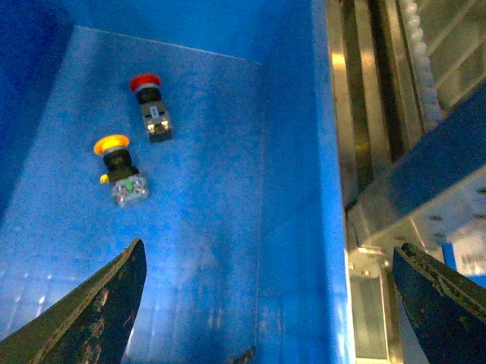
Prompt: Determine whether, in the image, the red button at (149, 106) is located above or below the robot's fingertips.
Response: above

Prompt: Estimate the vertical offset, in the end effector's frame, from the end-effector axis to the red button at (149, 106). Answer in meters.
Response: 0.027 down

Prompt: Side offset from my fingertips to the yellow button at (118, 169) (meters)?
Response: 0.143 left

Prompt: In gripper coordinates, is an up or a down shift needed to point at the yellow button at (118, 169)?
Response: down

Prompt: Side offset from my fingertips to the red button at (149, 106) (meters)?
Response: 0.119 left

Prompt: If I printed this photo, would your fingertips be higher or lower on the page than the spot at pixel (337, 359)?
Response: higher

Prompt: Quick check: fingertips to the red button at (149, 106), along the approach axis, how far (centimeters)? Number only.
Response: 27.7

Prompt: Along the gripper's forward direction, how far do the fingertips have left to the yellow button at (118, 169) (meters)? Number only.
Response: 0.215

